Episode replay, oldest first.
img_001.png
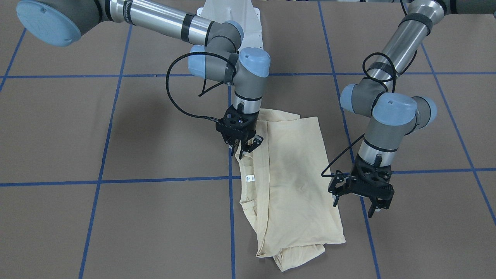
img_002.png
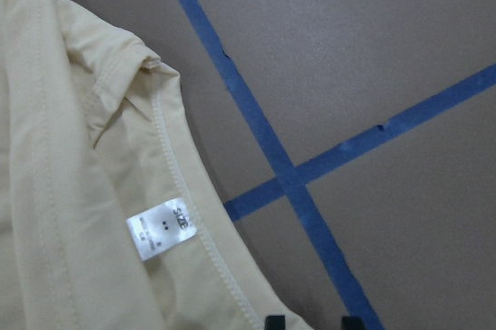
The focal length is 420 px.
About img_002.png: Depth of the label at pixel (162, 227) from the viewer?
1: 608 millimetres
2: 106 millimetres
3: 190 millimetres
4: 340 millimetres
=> 3
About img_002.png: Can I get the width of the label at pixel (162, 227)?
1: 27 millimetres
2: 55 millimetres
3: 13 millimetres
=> 1
